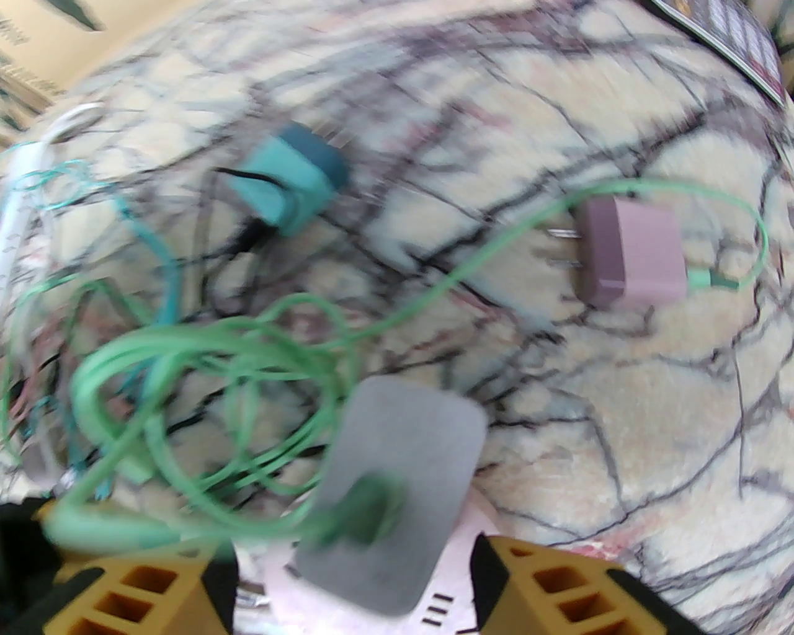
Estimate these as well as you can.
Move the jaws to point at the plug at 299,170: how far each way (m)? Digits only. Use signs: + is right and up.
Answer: [-0.029, 0.063]
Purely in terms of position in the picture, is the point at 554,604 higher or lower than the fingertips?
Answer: lower
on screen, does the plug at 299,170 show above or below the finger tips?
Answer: above
